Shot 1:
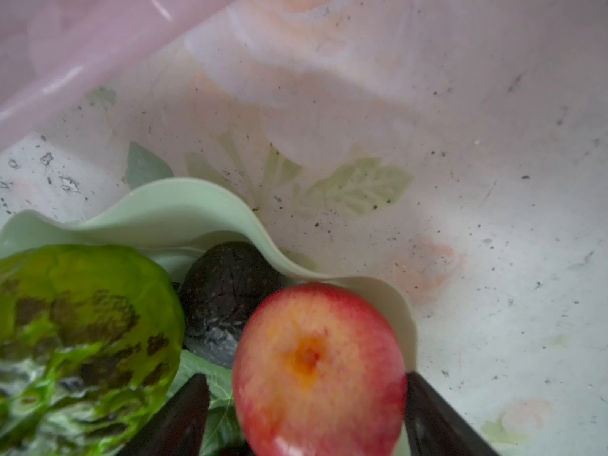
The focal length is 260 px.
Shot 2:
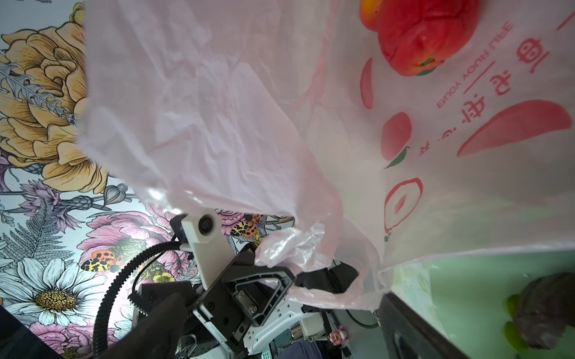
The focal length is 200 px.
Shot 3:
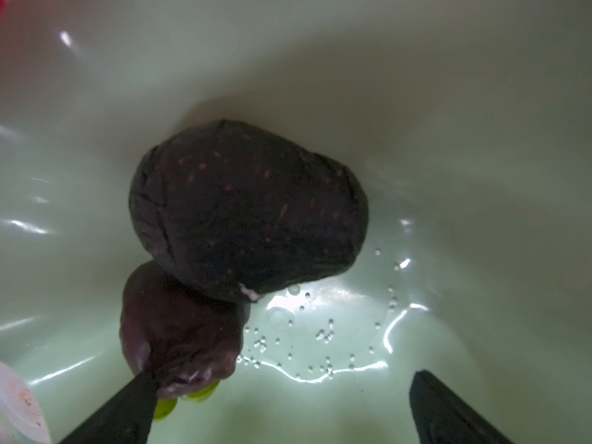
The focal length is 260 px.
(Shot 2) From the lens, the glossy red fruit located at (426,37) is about 15.1 cm away.
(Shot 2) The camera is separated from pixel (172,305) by 8.5 cm.
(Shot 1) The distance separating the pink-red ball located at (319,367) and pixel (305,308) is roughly 1.6 cm.
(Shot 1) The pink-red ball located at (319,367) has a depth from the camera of 7.1 cm.
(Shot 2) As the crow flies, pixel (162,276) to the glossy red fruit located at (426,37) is 83.3 cm.
